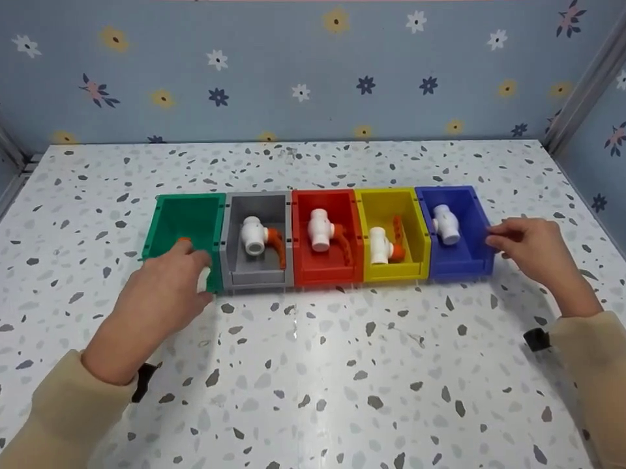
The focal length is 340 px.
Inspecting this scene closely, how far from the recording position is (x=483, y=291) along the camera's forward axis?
0.54 metres

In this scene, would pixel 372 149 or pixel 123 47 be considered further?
pixel 372 149

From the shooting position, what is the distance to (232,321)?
1.699ft

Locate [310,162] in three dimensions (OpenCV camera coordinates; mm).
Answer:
(-3, -156, 739)

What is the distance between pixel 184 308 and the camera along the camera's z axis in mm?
369

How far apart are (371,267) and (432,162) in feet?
1.12

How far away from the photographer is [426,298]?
0.54 m

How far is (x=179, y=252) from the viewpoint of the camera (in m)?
0.40

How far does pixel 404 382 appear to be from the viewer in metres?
0.46

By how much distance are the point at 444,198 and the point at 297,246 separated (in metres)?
0.29

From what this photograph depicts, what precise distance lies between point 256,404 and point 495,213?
54.3 centimetres

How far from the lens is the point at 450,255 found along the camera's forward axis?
588mm

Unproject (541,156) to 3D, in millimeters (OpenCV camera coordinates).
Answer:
(523, -179, 753)

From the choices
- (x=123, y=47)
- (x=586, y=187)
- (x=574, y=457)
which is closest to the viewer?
(x=574, y=457)

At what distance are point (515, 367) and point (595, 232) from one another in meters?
0.35

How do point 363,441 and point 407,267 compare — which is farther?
point 407,267

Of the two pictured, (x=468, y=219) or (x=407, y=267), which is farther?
(x=468, y=219)

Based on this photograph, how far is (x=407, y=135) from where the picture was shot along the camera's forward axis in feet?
2.56

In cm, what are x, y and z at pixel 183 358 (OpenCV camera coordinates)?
(-17.8, 17.1, 48.5)

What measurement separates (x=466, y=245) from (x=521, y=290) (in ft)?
0.37

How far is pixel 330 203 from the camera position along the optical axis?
60.8cm

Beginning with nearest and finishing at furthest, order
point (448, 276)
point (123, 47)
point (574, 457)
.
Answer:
point (574, 457)
point (448, 276)
point (123, 47)

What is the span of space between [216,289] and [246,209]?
14.8 centimetres
